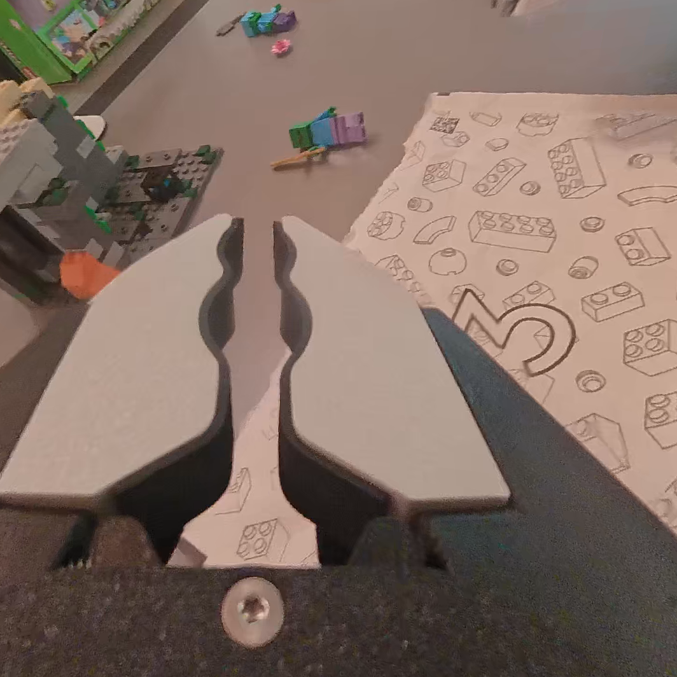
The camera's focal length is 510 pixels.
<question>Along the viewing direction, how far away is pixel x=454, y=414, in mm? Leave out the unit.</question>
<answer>80</answer>
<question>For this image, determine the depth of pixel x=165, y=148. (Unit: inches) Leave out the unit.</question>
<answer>13.4</answer>
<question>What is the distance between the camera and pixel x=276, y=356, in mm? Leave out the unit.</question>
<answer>220</answer>
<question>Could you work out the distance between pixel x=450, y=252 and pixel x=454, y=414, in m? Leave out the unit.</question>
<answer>0.136</answer>
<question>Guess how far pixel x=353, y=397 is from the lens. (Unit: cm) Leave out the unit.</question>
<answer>8.0</answer>
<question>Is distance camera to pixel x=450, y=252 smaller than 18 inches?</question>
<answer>yes</answer>
